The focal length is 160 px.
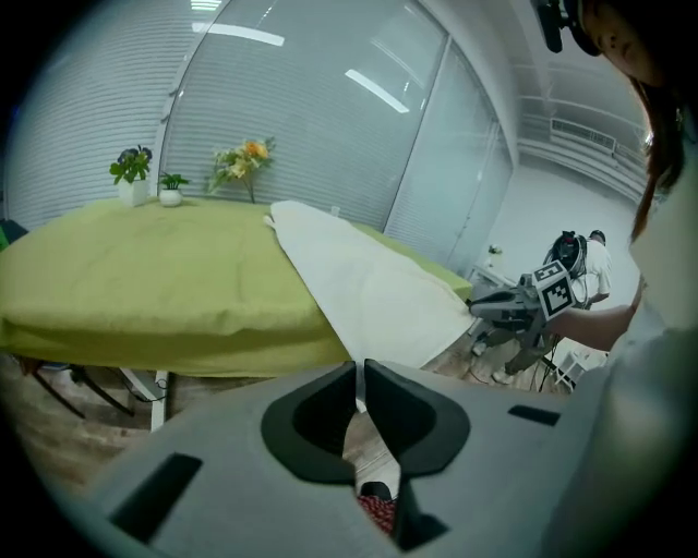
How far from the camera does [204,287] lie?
11.8 cm

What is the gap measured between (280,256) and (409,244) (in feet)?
3.60

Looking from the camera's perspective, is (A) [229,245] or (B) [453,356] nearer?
(A) [229,245]

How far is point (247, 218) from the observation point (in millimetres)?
339

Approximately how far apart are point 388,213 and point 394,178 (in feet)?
0.66

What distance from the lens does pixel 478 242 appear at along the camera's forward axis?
188.4 cm

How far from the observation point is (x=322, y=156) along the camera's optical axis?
59.2 centimetres

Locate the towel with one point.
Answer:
(371, 284)

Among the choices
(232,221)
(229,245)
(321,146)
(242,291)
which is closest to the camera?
(242,291)

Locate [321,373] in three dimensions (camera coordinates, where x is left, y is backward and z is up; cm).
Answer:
(1.9, -8.6, -5.5)

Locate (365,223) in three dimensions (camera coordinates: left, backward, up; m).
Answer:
(-0.068, -0.891, 0.306)

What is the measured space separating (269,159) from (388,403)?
712mm

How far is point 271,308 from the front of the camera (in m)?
0.13

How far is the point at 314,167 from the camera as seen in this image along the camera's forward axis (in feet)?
1.98

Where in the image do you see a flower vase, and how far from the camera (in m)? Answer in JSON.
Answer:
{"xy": [247, 161], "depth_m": 0.404}

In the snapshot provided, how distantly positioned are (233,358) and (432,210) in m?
1.33

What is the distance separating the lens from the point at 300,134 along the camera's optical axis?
50.1cm

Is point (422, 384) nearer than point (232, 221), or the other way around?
point (422, 384)

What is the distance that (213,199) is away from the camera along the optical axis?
431 mm
